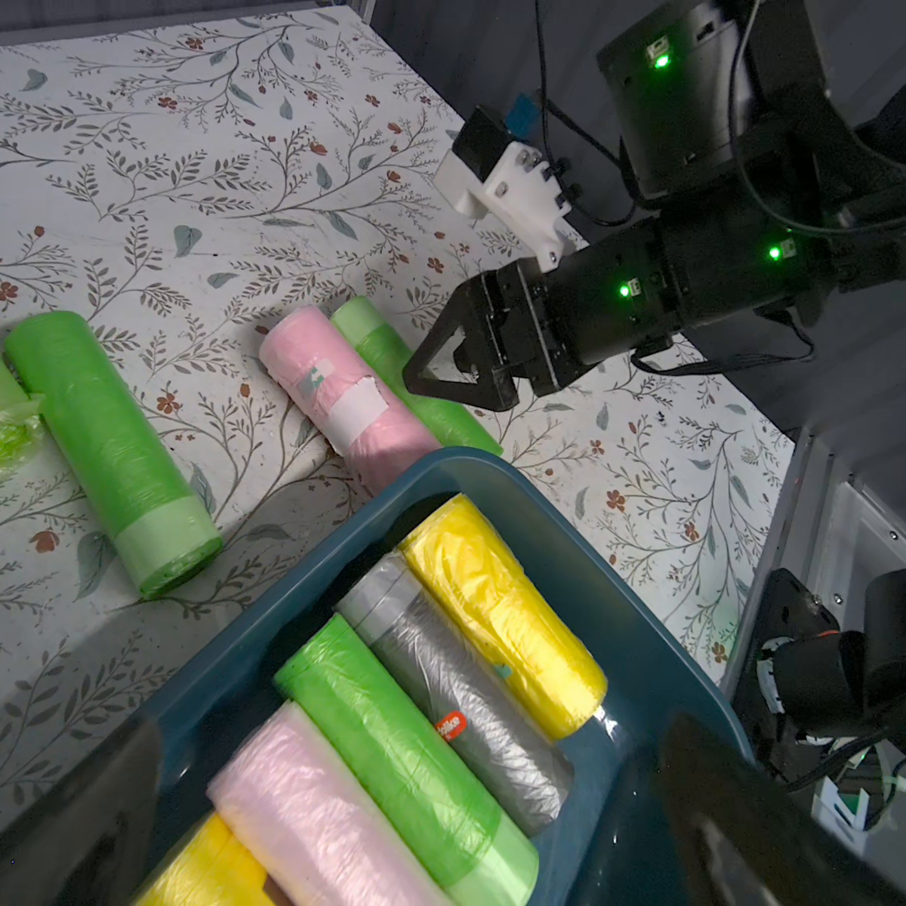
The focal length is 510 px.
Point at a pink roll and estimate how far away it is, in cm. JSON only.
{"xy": [325, 375], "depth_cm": 30.9}
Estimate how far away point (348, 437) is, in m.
0.31
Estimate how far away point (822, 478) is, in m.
0.55
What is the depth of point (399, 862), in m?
0.21
